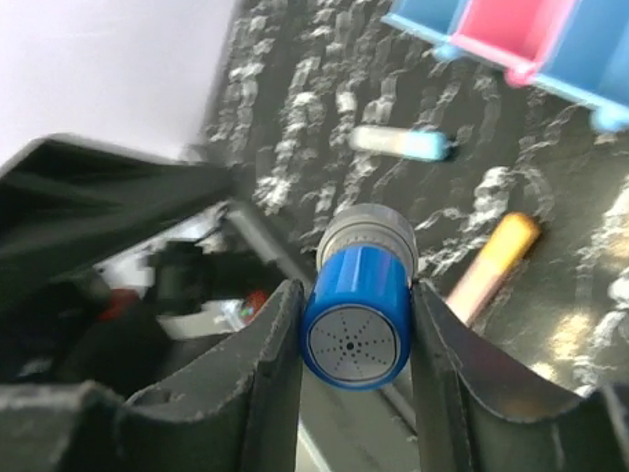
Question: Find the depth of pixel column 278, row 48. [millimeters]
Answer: 683 mm.

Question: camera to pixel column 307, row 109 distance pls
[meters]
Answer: 0.627 m.

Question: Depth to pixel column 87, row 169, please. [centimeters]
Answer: 20.4 cm.

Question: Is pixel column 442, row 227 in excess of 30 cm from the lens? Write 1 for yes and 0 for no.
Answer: 1

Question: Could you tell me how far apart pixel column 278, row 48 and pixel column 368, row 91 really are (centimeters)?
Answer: 19.7 cm.

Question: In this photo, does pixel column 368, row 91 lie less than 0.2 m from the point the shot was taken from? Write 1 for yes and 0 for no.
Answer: 0

